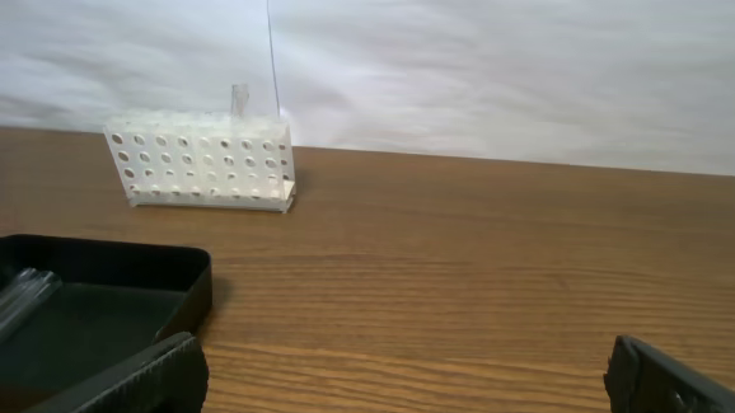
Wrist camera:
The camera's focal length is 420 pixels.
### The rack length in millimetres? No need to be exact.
192 millimeters

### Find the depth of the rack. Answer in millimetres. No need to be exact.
447 millimeters

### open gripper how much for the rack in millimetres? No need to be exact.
101 millimeters

